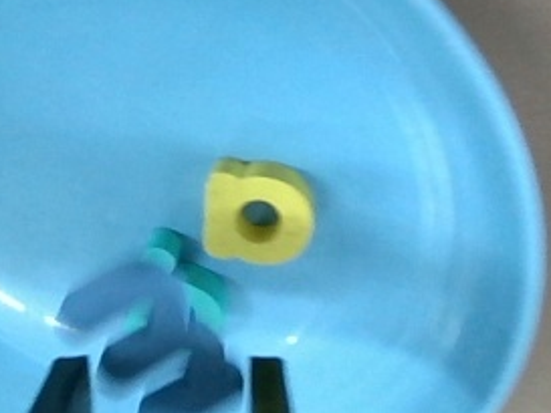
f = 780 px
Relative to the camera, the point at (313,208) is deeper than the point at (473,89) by 0.039 m.
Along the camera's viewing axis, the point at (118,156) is 0.187 m out.
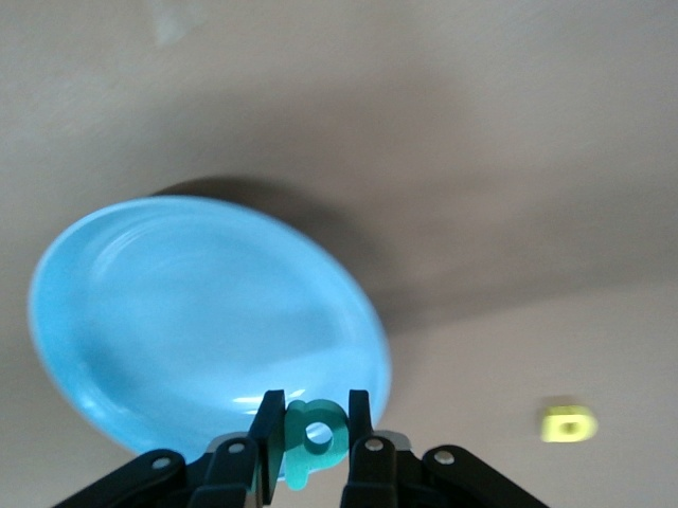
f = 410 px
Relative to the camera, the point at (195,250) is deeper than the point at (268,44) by 0.045 m.
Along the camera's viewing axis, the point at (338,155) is 0.192 m out.
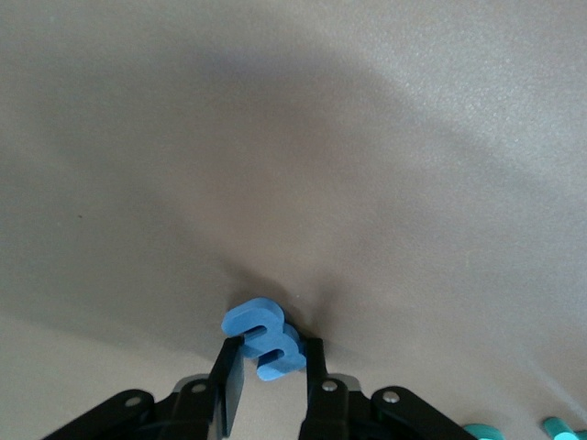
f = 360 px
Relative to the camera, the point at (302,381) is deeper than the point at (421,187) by 0.036 m.
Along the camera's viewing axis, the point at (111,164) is 0.131 m out.
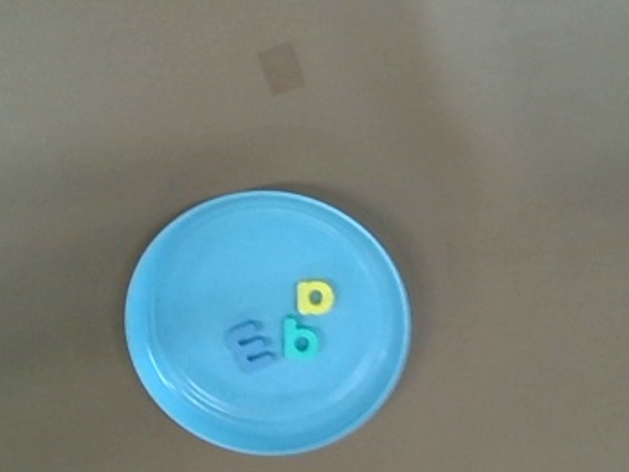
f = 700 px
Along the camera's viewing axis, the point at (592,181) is 0.484 m out.
